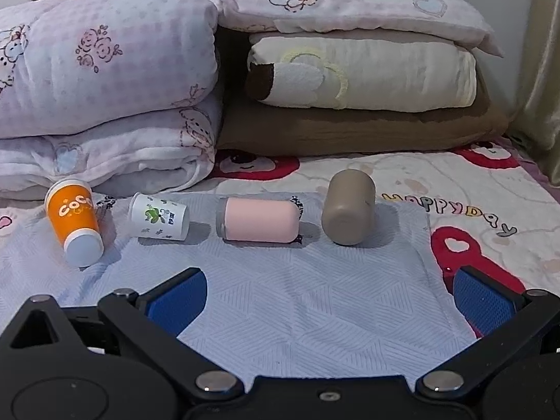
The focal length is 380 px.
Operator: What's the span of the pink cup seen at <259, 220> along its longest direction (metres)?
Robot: 0.117
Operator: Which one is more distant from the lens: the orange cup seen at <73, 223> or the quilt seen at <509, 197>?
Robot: quilt
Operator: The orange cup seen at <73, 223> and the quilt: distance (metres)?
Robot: 0.784
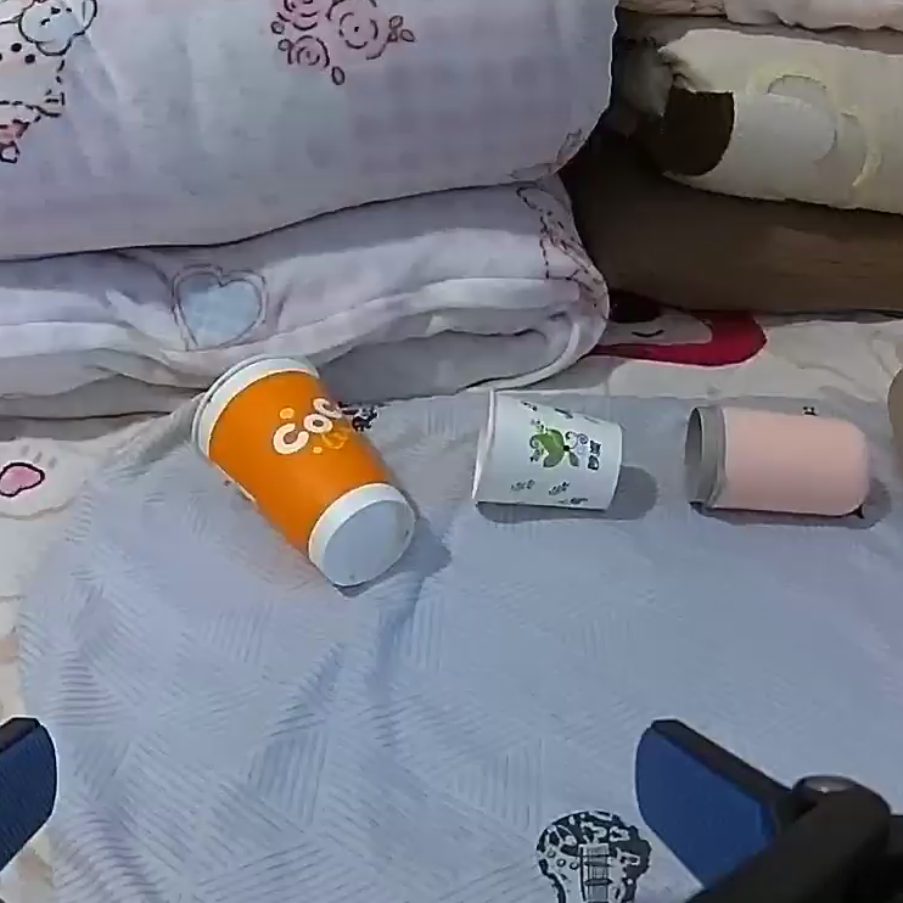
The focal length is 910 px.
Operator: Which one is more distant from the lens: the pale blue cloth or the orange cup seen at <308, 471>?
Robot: orange cup
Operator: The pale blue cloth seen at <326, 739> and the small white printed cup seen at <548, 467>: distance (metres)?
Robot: 0.200
